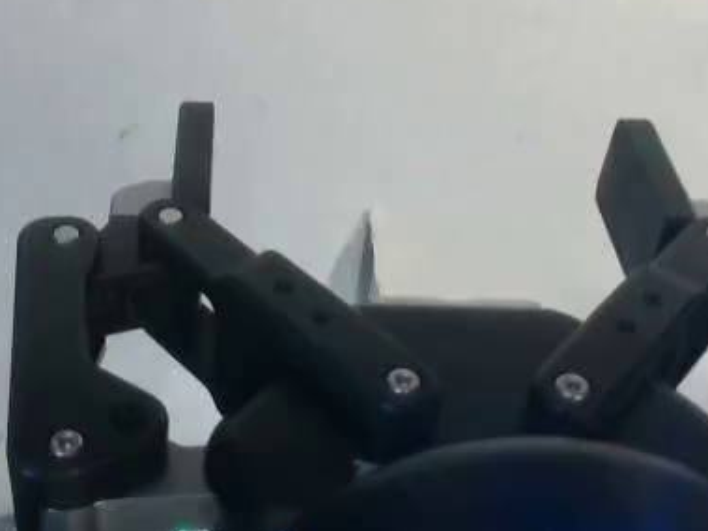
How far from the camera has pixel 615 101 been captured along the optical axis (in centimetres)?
65.5

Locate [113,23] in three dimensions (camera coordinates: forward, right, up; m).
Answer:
(0.605, -0.129, 0.130)

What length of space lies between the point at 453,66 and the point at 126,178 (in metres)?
0.20

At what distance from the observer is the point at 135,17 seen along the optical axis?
603 millimetres

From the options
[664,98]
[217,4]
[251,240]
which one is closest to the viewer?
[217,4]

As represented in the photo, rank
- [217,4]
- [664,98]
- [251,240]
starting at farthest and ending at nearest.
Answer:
[251,240], [664,98], [217,4]

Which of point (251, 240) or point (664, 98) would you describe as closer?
point (664, 98)

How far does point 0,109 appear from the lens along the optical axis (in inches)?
25.25

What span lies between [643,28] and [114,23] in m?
0.28

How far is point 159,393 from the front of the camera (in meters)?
0.82

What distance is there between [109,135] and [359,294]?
199mm

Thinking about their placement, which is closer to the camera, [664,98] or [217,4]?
[217,4]

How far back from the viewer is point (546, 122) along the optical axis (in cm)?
66.3

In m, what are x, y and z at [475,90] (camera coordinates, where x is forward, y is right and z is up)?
(0.646, 0.067, 0.097)

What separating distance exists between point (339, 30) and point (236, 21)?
55 mm

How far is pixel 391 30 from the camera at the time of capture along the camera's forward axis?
0.61m

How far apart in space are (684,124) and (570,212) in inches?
3.33

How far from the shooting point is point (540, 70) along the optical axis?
0.64m

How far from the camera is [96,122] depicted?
25.60 inches

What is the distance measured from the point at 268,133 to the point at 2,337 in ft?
0.86

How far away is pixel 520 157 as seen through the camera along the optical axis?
68.0cm

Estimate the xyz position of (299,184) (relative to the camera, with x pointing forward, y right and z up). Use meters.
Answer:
(0.688, -0.033, 0.049)
